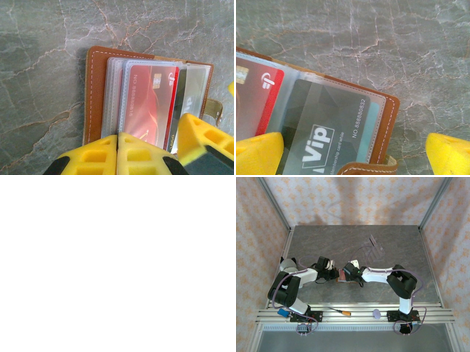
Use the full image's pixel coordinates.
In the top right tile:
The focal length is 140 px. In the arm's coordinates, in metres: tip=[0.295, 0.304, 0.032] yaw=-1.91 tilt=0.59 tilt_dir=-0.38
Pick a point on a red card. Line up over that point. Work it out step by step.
Red card: at (258, 98)
Where the gripper would land: (355, 139)
Offset right in the picture ≈ -0.062 m
Offset up in the picture ≈ 0.027 m
Picture right, in the arm's axes = (cos(yaw), sin(yaw)) = (cos(-1.91), sin(-1.91)) = (-0.333, -0.943)
Picture up, in the arm's axes = (-sin(yaw), cos(yaw)) = (0.943, -0.333)
Move = offset right × picture right + offset up × picture up = -0.062 × (-0.333, -0.943) + 0.027 × (0.943, -0.333) = (0.046, 0.049) m
Goal = tip + move = (0.295, 0.304) + (0.046, 0.049) = (0.341, 0.353) m
Length of the move = √(0.046² + 0.049²) = 0.067 m
Already lined up (within 0.02 m)? 0.067 ≥ 0.02, so no
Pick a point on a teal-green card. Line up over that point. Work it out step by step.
Teal-green card: at (331, 124)
Where the gripper would land: (355, 139)
Offset right in the picture ≈ -0.015 m
Offset up in the picture ≈ 0.010 m
Picture right, in the arm's axes = (cos(yaw), sin(yaw)) = (cos(-1.91), sin(-1.91)) = (-0.333, -0.943)
Picture up, in the arm's axes = (-sin(yaw), cos(yaw)) = (0.943, -0.333)
Move = offset right × picture right + offset up × picture up = -0.015 × (-0.333, -0.943) + 0.010 × (0.943, -0.333) = (0.014, 0.011) m
Goal = tip + move = (0.295, 0.304) + (0.014, 0.011) = (0.309, 0.315) m
Length of the move = √(0.014² + 0.011²) = 0.018 m
Already lined up (within 0.02 m)? 0.018 < 0.02, so yes
